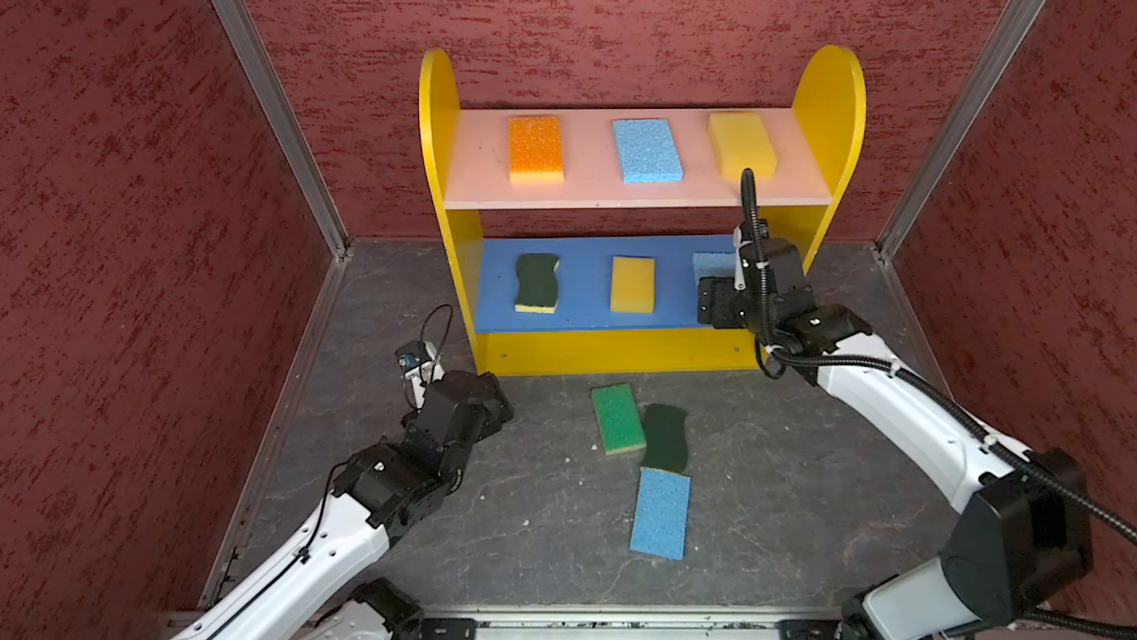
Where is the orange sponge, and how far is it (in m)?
(536, 152), 0.746 m
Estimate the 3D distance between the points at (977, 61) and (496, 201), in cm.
83.2
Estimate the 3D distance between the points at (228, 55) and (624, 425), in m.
0.86
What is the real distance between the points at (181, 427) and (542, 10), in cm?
79.6
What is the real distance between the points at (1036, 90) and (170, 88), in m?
1.24
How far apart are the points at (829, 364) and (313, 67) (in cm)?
92.7
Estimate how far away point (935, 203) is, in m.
1.11
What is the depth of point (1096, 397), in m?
0.76
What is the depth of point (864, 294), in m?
1.17
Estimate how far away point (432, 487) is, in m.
0.56
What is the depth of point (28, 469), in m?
0.58
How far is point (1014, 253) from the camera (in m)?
0.91
